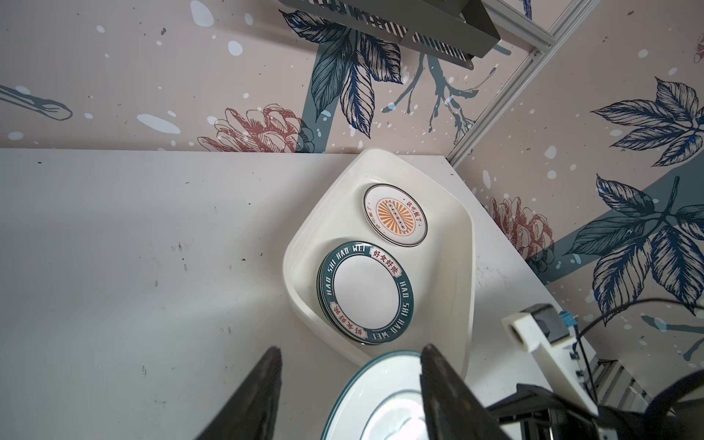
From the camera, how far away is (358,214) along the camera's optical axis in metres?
0.60

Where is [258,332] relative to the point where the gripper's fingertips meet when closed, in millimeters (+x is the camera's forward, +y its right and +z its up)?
(279, -138, -114)

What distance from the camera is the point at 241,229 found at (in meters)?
0.46

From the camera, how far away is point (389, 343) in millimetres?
419

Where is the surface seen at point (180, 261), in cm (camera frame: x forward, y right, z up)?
(38.8, -26.7, -6.8)

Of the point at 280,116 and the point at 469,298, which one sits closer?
the point at 469,298

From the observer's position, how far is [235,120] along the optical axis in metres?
0.53

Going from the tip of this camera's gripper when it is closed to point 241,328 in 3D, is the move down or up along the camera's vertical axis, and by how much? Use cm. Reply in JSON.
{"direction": "down", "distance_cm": 10.7}

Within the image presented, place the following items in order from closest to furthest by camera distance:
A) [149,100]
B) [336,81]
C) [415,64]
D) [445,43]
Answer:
[445,43], [149,100], [336,81], [415,64]

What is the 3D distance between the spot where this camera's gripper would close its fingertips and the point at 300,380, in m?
0.32

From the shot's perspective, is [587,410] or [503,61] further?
[503,61]

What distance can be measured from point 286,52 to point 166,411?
1.795ft

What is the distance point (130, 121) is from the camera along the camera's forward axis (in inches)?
17.49

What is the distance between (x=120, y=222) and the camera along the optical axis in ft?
1.27

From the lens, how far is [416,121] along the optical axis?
2.538 feet

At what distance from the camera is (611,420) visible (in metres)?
0.22

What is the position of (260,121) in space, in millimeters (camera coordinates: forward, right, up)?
(555, -202, 195)

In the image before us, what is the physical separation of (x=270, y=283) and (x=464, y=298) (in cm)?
36.5

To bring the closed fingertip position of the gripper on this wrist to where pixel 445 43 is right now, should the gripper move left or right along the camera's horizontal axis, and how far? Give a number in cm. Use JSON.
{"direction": "right", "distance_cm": 15.8}

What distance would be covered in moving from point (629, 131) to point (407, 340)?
2.306 feet

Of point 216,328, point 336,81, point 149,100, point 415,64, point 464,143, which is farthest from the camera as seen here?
point 464,143

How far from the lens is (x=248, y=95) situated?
50.3 cm

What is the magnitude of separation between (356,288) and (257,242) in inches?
7.83

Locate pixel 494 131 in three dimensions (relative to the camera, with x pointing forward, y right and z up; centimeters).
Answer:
(86.2, 50.2, 27.2)

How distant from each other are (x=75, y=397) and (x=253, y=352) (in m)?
0.18

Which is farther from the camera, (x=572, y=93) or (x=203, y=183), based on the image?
(x=572, y=93)

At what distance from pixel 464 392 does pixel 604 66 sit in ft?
2.96
